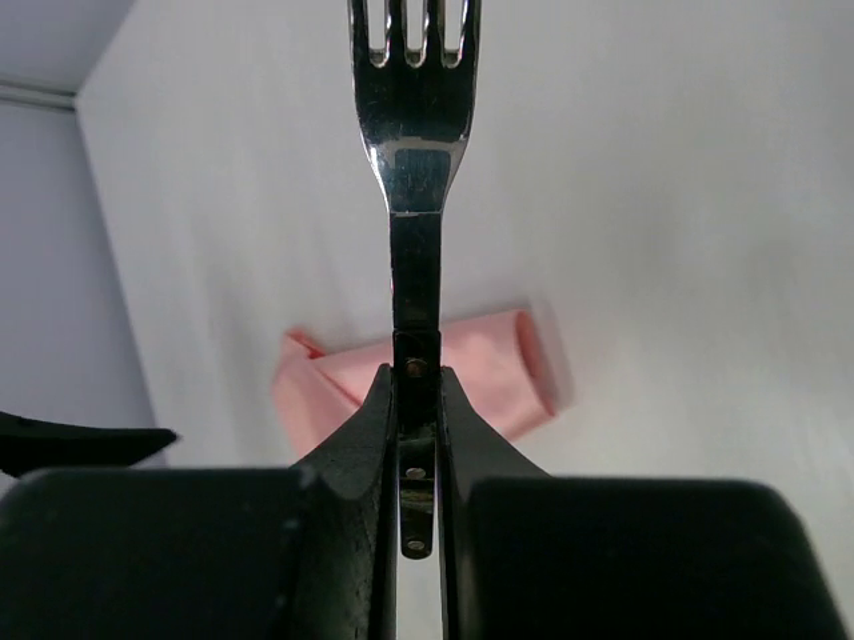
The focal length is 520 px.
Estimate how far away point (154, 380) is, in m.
0.670
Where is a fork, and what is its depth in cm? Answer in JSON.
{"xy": [414, 92], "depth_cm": 9.9}
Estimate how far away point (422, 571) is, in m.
0.420
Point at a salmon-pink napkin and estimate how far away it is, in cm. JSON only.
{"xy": [494, 352], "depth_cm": 32.1}
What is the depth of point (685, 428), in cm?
28.0
